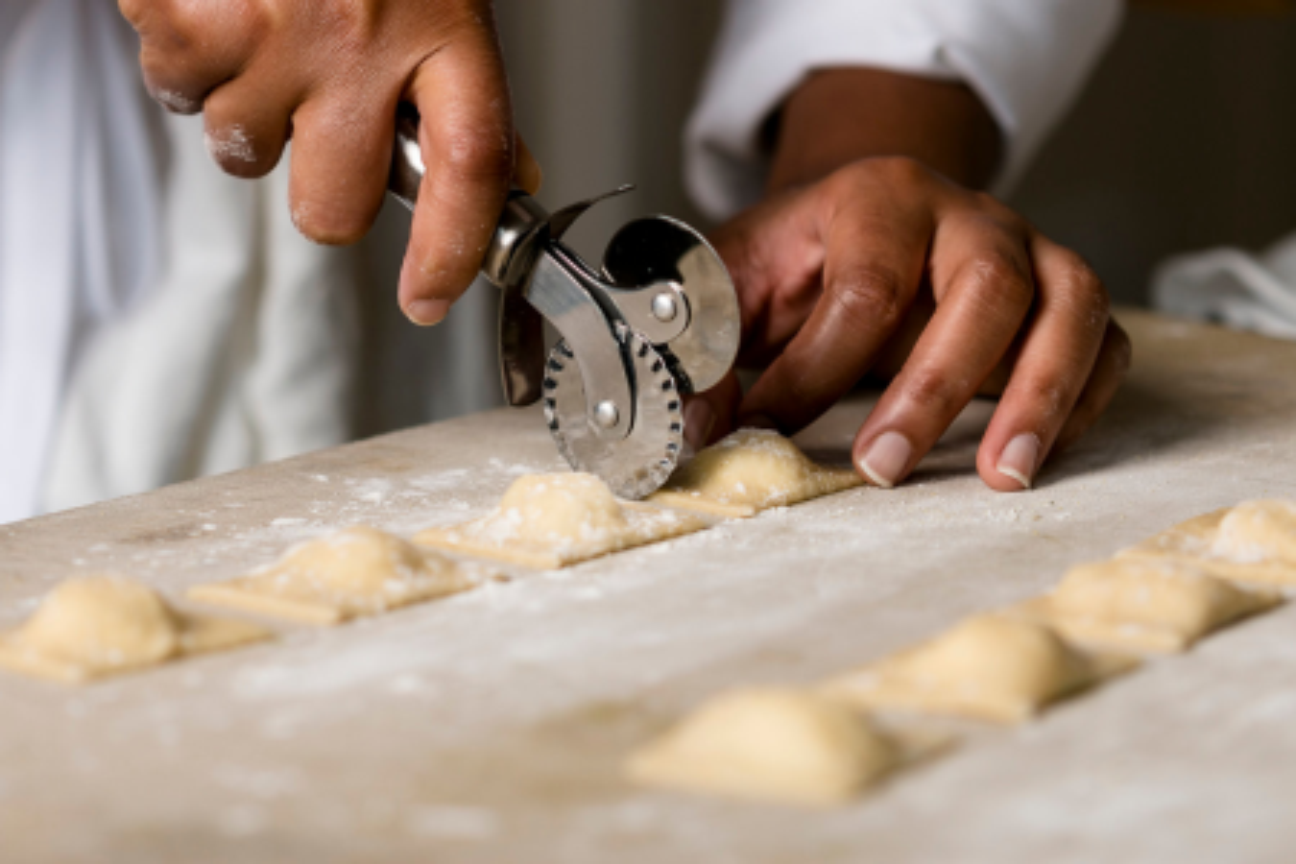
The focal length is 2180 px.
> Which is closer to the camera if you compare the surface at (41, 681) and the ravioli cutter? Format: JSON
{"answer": "surface at (41, 681)"}
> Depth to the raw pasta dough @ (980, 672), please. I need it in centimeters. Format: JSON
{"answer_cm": 38.4}
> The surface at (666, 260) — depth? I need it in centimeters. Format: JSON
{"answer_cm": 51.0}
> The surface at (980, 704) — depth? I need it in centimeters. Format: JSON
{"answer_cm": 37.9}
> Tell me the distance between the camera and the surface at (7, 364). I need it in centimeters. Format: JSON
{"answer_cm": 70.8}
